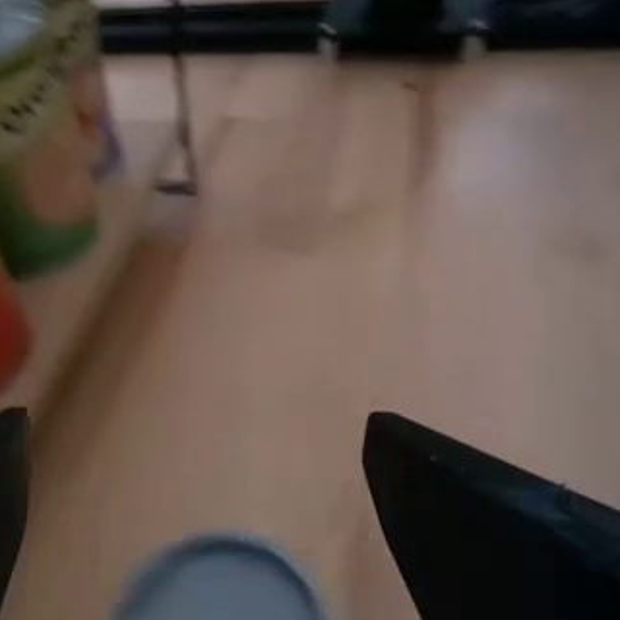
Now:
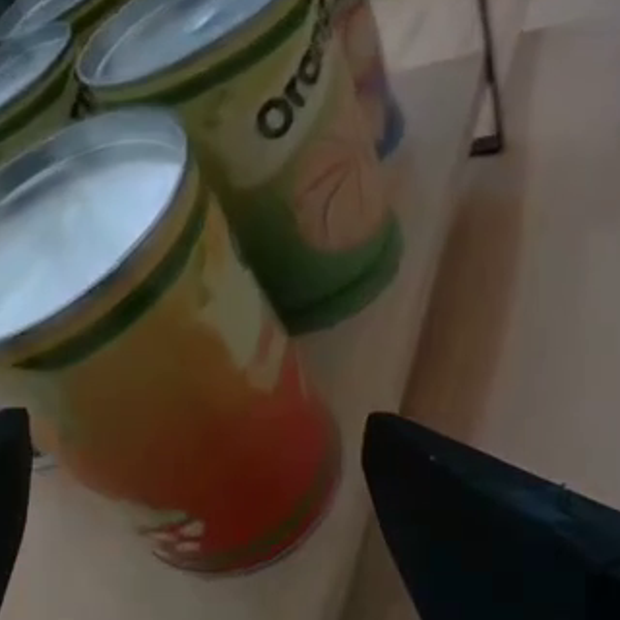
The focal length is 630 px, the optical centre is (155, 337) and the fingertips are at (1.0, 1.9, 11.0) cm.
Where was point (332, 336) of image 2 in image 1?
[39, 284]
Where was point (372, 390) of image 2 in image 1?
[59, 321]
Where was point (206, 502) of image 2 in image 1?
out of view
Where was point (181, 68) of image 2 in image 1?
out of view
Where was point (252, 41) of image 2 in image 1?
[2, 67]
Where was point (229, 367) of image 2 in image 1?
out of view
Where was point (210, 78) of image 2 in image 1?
out of view
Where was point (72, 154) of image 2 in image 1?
out of view
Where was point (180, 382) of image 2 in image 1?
out of view
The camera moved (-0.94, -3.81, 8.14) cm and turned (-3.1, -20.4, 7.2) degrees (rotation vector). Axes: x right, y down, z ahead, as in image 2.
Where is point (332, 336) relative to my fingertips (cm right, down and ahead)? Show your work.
Same point in image 1: (39, 284)
Lens distortion: small
Without the rotation = (39, 284) rotated by (3.1, 20.4, -7.2) degrees = (257, 250)
Parallax in y = 250 - 336 = -86 px
Pixels from centre = 250 - 337 = -87 px
Depth = (focal length · move down - pixels from centre · move ahead) / parallax = (630 · (-3.81) - (-87) · 8.14) / (-86) = (-2400.3 - (-708.18)) / (-86) = -1692.12 / (-86) = 19.7 cm
Right of the camera = (x - centre x) · depth / focal length = (332 - 155) · 19.7 / 630 = 5.5 cm
Down from the camera = (y - centre y) · depth / focal length = (336 - 337) · 19.7 / 630 = 0.0 cm
From the fingertips = (right, down, depth) - fingertips = (5.5, 0.0, 19.7) - (1.0, 1.9, 11.0) = (4.5, -1.9, 8.7) cm
Between the fingers? no
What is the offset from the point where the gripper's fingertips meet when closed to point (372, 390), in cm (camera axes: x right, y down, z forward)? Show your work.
Same point in image 1: (59, 321)
Lens distortion: small
Without the rotation = (59, 321) rotated by (3.1, 20.4, -7.2) degrees = (282, 284)
Parallax in y = 284 - 390 = -106 px
Pixels from centre = 284 - 337 = -53 px
Depth = (focal length · move down - pixels from centre · move ahead) / parallax = (630 · (-3.81) - (-53) · 8.14) / (-106) = (-2400.3 - (-431.42)) / (-106) = -1968.88 / (-106) = 18.6 cm
Right of the camera = (x - centre x) · depth / focal length = (372 - 155) · 18.6 / 630 = 6.4 cm
Down from the camera = (y - centre y) · depth / focal length = (390 - 337) · 18.6 / 630 = 1.6 cm
From the fingertips = (right, down, depth) - fingertips = (6.4, 1.6, 18.6) - (1.0, 1.9, 11.0) = (5.4, -0.3, 7.6) cm
Between the fingers? no
